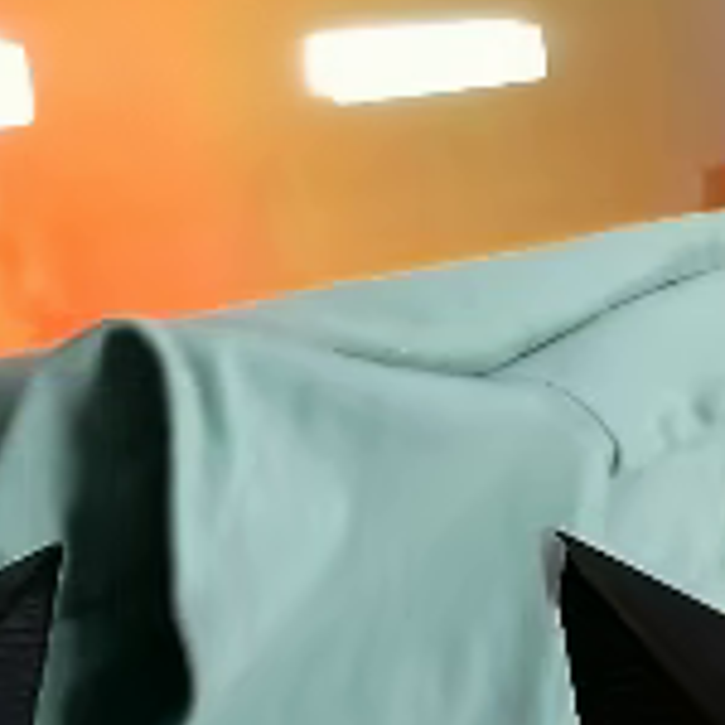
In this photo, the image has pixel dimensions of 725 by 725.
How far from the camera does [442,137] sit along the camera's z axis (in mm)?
331

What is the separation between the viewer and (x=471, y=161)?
13.42 inches

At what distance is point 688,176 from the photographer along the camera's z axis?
0.439 metres

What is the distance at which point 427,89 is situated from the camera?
1.071ft
